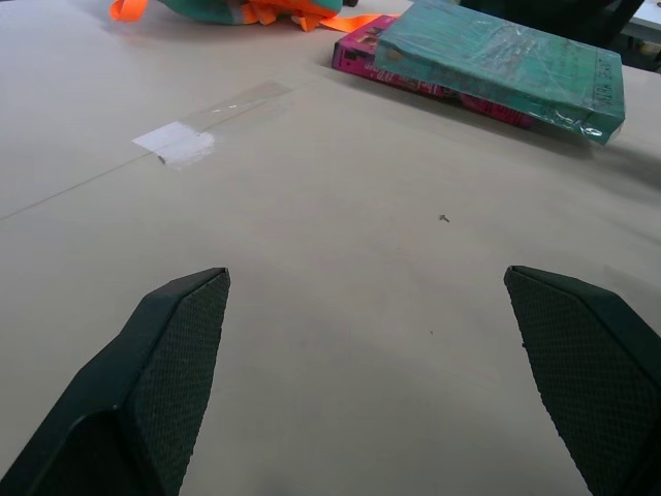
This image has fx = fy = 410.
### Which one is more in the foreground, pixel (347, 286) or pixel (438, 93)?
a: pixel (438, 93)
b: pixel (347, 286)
b

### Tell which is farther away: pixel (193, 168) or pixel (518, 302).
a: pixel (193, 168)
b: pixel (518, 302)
a

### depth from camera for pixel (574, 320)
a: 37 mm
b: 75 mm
b

